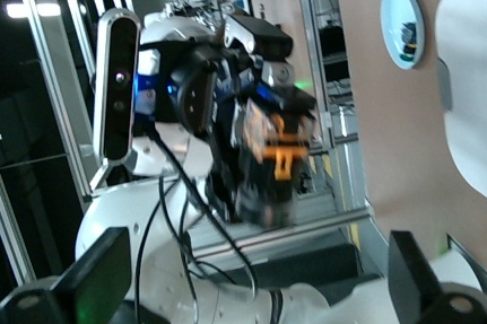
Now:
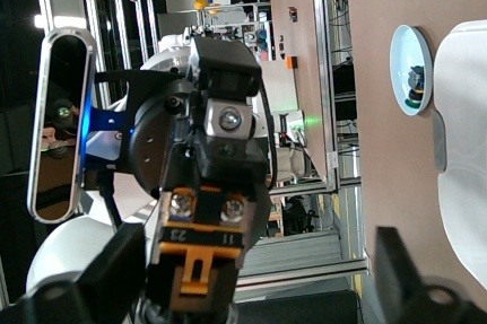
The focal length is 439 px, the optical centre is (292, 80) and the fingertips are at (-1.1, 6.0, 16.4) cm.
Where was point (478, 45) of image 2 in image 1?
[475, 0]
